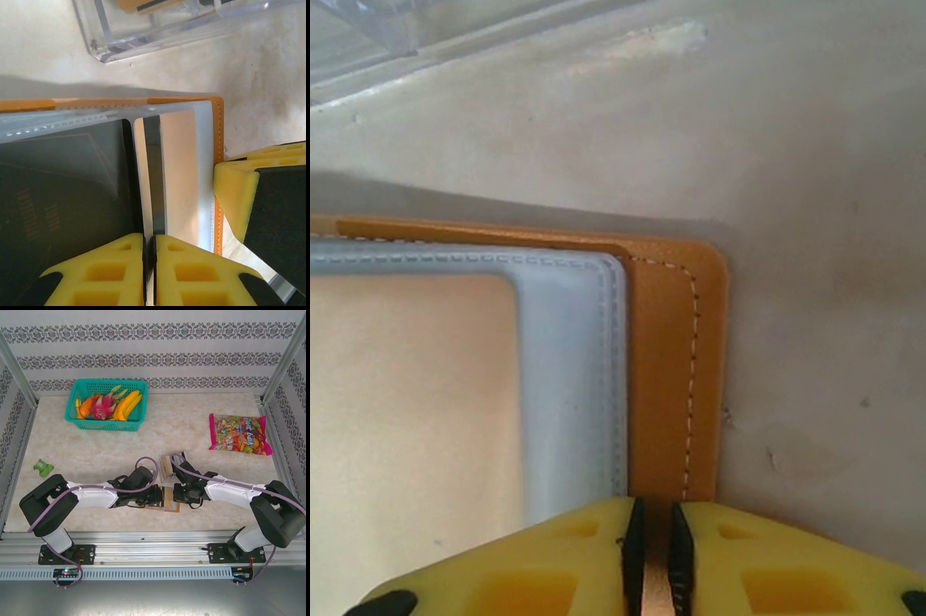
Relative to where the jaws point in the wrist view, the orange wallet located at column 666, row 367 is 3 cm up.
